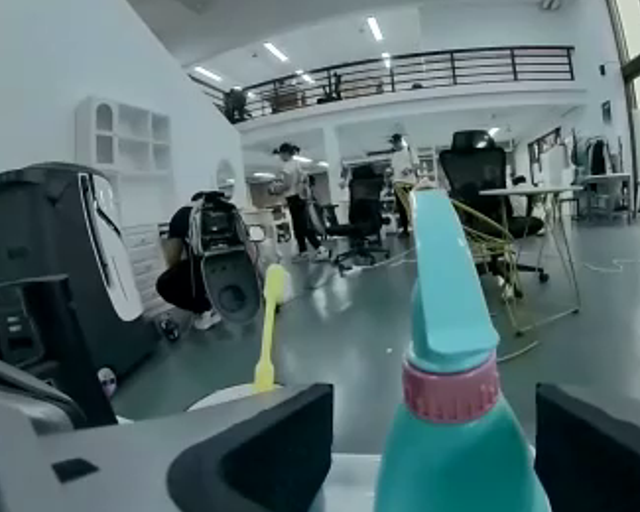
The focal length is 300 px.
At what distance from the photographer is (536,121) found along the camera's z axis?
4210 mm

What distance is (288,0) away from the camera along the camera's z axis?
4.68 m

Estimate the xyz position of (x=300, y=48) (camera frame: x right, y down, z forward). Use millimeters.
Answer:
(-654, -4128, 5475)

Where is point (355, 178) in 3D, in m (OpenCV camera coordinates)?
(0.370, -0.875, 3.309)

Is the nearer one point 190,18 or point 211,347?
point 211,347

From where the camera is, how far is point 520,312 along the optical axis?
4.102 ft

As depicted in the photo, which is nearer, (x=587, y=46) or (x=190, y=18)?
(x=587, y=46)

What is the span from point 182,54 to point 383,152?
4.79 m

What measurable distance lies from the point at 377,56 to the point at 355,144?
184.2 centimetres

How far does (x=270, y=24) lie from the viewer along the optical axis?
16.556ft

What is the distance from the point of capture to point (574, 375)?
2.347 feet

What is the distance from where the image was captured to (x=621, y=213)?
2691 mm

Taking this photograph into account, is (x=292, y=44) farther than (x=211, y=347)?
Yes

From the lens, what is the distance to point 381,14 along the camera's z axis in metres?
4.67

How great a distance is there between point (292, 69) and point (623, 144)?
637.6 cm

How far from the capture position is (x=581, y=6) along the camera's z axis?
2.76 meters

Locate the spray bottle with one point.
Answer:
(463, 501)

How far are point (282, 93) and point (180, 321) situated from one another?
17.427 ft
